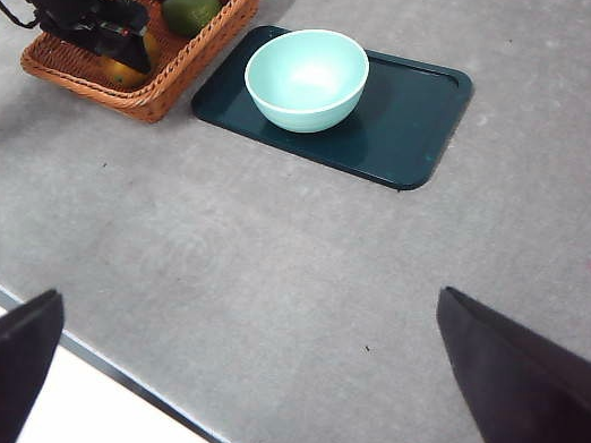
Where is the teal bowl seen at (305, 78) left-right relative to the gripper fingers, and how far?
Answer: 59 mm to the right
